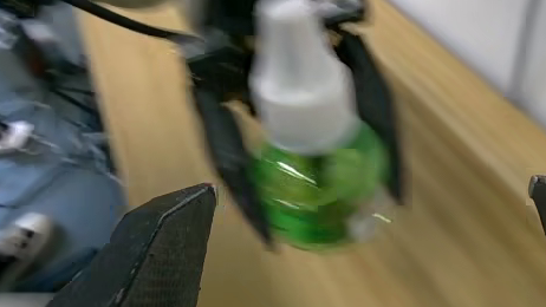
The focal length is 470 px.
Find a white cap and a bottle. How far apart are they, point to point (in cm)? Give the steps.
White cap: at (301, 86), depth ≈ 12.6 cm
Bottle: at (322, 163), depth ≈ 14.4 cm
Offset in the image plane ≈ 2.2 cm
Depth offset = 14.4 - 12.6 = 1.8 cm
Distance = √(offset in the image plane² + depth offset²) = √(2.2² + 1.8²) = 2.8 cm
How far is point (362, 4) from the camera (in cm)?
18.8
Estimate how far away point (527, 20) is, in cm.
34.0
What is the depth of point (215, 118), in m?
0.166
